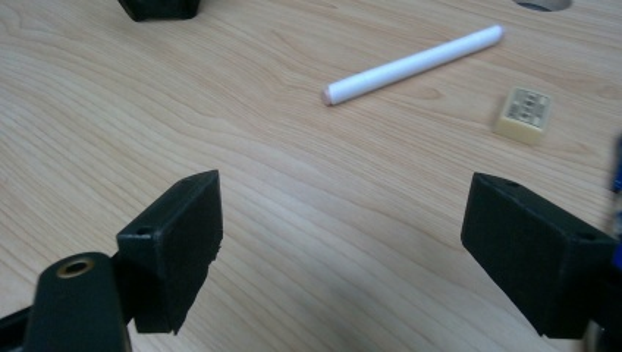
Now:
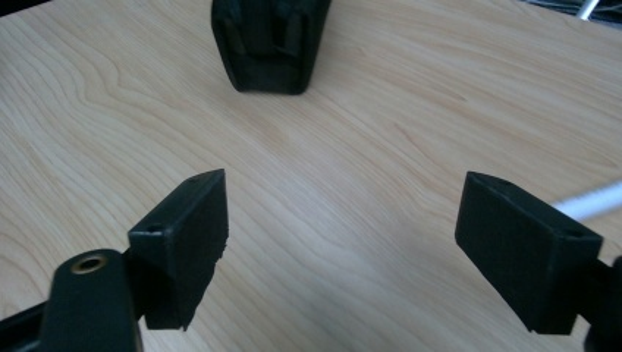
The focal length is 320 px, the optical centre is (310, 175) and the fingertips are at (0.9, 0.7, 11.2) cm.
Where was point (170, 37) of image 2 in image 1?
out of view
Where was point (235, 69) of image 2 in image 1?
[129, 3]
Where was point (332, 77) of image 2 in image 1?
[219, 2]
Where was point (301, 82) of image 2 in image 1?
[188, 5]
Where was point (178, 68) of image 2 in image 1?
[78, 8]
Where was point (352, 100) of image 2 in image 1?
[237, 17]
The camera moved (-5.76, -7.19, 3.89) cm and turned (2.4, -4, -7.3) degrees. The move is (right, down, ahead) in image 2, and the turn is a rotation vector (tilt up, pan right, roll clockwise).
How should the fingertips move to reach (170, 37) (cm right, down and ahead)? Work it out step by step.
Match in image 1: out of view, so can't triangulate
Depth ≈ 29.8 cm
Right of the camera ≈ -13.1 cm
Down from the camera ≈ -13.0 cm
Offset = (right, down, depth) − fingertips = (-13.1, -13.0, 29.8) − (0.9, 0.7, 11.2) = (-14.0, -13.7, 18.6) cm
Between the fingers? no
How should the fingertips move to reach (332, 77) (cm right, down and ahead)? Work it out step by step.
Match in image 1: (219, 2)
Lens distortion: small
With the camera's turn undone = (219, 2) rotated by (-2.4, 4, 7.3) degrees = (265, 13)
Disparity in x = 265 − 332 = -67 px
Pixels from centre = 265 − 310 = -45 px
Depth = (focal length × move right − pixels from centre × move ahead) / disparity = (320 × (-5.76) − (-45) × 3.89) / (-67) = (-1843.2 − (-175.05)) / (-67) = -1668.15 / (-67) = 24.9 cm
Right of the camera = (x − centre x) × depth / focal length = (332 − 310) × 24.9 / 320 = 1.7 cm
Down from the camera = (y − centre y) × depth / focal length = (77 − 175) × 24.9 / 320 = -7.6 cm
Offset = (right, down, depth) − fingertips = (1.7, -7.6, 24.9) − (0.9, 0.7, 11.2) = (0.8, -8.3, 13.7) cm
Between the fingers? no
